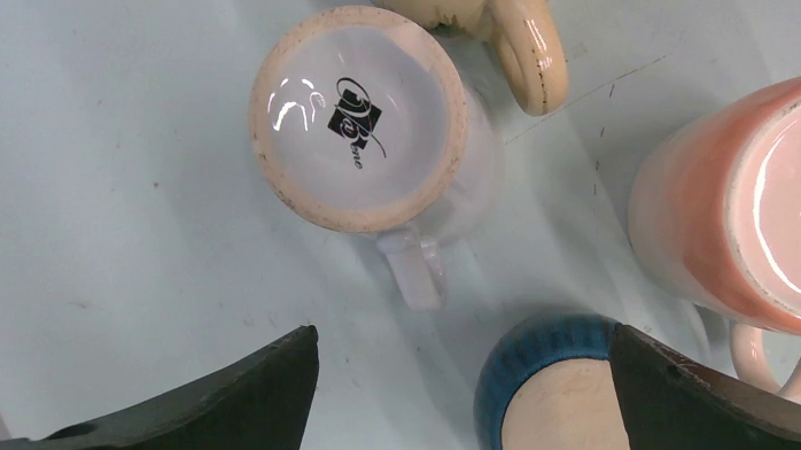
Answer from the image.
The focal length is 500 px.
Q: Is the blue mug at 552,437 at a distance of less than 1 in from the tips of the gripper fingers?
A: no
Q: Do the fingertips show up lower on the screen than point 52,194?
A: yes
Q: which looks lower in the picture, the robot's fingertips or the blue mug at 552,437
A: the blue mug at 552,437
